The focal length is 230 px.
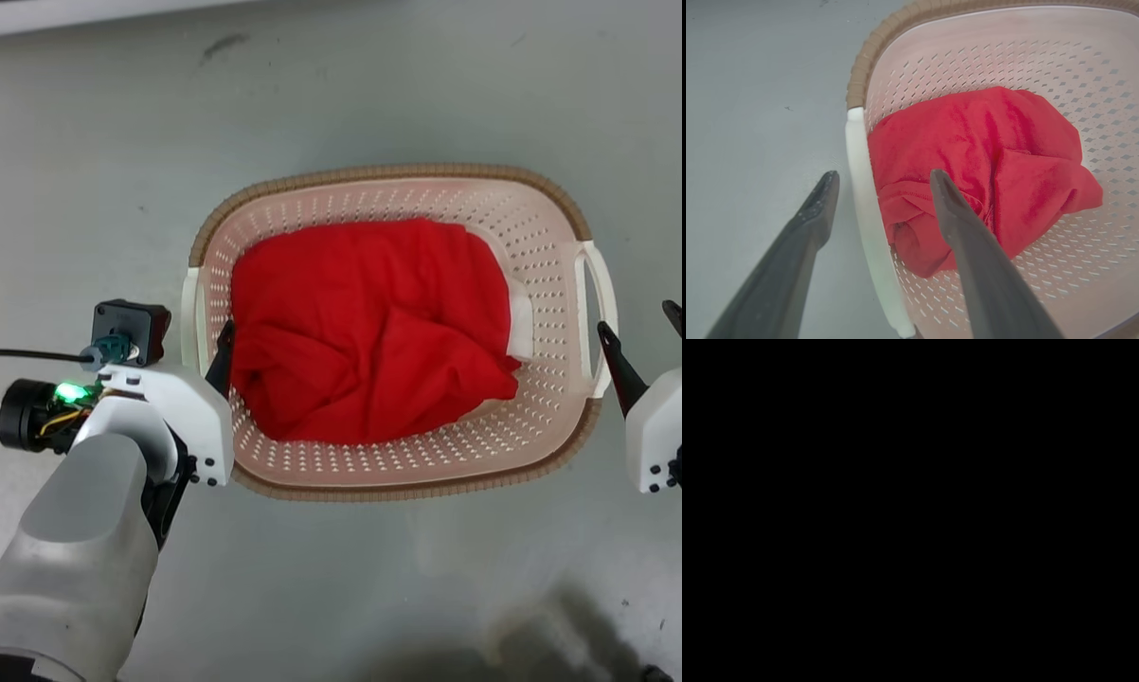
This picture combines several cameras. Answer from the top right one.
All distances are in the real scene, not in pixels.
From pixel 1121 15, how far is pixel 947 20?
162mm

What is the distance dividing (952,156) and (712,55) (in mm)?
323

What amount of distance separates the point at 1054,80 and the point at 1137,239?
19.5cm

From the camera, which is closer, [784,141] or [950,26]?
[950,26]

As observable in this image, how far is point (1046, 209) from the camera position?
25.8cm

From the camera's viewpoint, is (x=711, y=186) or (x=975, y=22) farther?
(x=711, y=186)

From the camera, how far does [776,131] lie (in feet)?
0.896

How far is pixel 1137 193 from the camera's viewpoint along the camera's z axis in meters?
0.267

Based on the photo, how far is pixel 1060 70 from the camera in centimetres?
27.7

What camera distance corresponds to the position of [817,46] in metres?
0.292

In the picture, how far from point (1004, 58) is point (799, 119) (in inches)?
9.74

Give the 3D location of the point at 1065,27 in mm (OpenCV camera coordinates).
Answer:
(142, -132, 216)

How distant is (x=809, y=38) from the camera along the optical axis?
0.289m

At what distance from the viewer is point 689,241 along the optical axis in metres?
0.236

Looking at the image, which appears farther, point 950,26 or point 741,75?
point 741,75

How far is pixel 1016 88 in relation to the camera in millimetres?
303

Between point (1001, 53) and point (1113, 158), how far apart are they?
189mm

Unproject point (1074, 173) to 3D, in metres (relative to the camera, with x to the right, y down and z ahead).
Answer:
(0.172, 0.004, 0.261)

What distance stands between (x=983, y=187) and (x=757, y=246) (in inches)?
10.51

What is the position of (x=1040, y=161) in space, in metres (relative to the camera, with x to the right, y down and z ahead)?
(0.142, -0.010, 0.269)

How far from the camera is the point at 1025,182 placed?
269 millimetres
